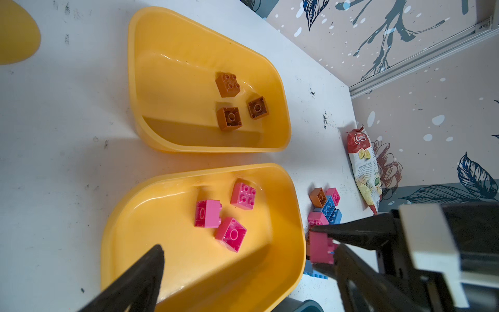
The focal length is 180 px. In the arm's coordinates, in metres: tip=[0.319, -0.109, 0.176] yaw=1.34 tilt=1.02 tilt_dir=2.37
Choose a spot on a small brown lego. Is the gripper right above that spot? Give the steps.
Small brown lego: at (227, 85)
Spot straight below the gripper: (164, 235)
Error right in the picture ≈ 0.061 m
Error up in the picture ≈ 0.217 m
Picture right, in the arm's axes = (cos(yaw), sin(yaw)) = (cos(1.34), sin(1.34)) = (0.229, 0.973)
Picture up, in the arm's axes = (-sin(yaw), cos(yaw)) = (-0.973, 0.229)
Move = error right × picture right + error up × picture up = 0.061 × (0.229, 0.973) + 0.217 × (-0.973, 0.229) = (-0.197, 0.109) m
Target = tip + move = (0.319, -0.109) + (-0.197, 0.109) = (0.122, 0.000) m
Distance to move = √((-0.197)² + 0.109²) = 0.225 m
Lined up (within 0.02 m)? 0.225 ≥ 0.02, so no
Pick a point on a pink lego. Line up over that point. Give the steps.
Pink lego: at (208, 208)
Spot straight below the gripper: (164, 235)
Error right in the picture ≈ 0.039 m
Error up in the picture ≈ 0.029 m
Picture right, in the arm's axes = (cos(yaw), sin(yaw)) = (cos(1.34), sin(1.34)) = (0.229, 0.973)
Picture up, in the arm's axes = (-sin(yaw), cos(yaw)) = (-0.973, 0.229)
Move = error right × picture right + error up × picture up = 0.039 × (0.229, 0.973) + 0.029 × (-0.973, 0.229) = (-0.019, 0.045) m
Target = tip + move = (0.319, -0.109) + (-0.019, 0.045) = (0.300, -0.064) m
Distance to move = √((-0.019)² + 0.045²) = 0.049 m
Lined up before moving (within 0.02 m)? 0.049 ≥ 0.02, so no
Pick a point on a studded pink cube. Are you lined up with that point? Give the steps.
Studded pink cube: at (243, 193)
Spot straight below the gripper: (164, 235)
Error right in the picture ≈ 0.102 m
Error up in the picture ≈ 0.053 m
Picture right, in the arm's axes = (cos(yaw), sin(yaw)) = (cos(1.34), sin(1.34)) = (0.229, 0.973)
Picture up, in the arm's axes = (-sin(yaw), cos(yaw)) = (-0.973, 0.229)
Move = error right × picture right + error up × picture up = 0.102 × (0.229, 0.973) + 0.053 × (-0.973, 0.229) = (-0.028, 0.111) m
Target = tip + move = (0.319, -0.109) + (-0.028, 0.111) = (0.291, 0.002) m
Distance to move = √((-0.028)² + 0.111²) = 0.114 m
Lined up (within 0.02 m)? 0.114 ≥ 0.02, so no
